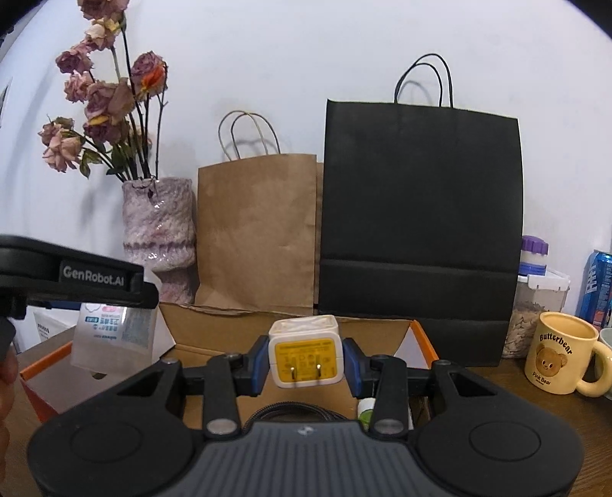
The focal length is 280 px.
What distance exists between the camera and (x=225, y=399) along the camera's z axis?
0.224 feet

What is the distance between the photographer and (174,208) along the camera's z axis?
1.305ft

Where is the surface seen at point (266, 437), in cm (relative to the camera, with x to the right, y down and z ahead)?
(-0.9, 3.4, 5.3)

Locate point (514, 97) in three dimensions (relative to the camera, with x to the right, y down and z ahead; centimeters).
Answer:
(35.3, -30.5, 31.4)

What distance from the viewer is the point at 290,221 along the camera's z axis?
38.8 centimetres

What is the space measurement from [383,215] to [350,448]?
11.60 inches

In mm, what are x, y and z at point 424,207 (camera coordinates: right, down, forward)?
(134, -79, 300)

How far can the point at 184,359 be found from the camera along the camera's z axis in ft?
1.081

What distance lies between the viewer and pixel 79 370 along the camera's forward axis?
0.655 feet

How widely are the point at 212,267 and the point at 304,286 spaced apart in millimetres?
156

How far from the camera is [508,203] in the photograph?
0.881ft

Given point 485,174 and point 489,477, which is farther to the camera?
point 485,174

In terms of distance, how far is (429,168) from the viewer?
290 mm

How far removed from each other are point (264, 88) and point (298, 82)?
6.1 centimetres

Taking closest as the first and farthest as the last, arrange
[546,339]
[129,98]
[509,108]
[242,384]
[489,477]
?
1. [489,477]
2. [242,384]
3. [546,339]
4. [129,98]
5. [509,108]

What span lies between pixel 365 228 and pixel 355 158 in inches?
3.30

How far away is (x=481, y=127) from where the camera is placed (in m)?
0.260

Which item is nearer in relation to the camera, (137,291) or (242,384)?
(242,384)

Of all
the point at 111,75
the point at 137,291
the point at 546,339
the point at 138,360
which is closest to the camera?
the point at 137,291

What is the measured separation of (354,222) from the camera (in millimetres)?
323

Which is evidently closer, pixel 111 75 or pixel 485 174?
pixel 485 174

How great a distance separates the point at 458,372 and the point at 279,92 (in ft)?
1.581

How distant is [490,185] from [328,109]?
0.215 meters
